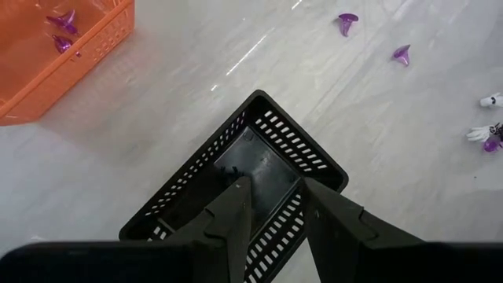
Which way along the image's horizontal axis does the orange basket at (25, 67) need to go to meet the black basket at (261, 148)? Select left or right.
(A) right
(B) left

(A) right

To reach the black basket at (261, 148) in this image, which way should the orange basket at (25, 67) go vertically?
(A) up
(B) down

(B) down

Is it true that advancing the gripper 20 cm would make its fingertips undershoot the black basket at (261, 148)?
(A) No
(B) Yes

(A) No

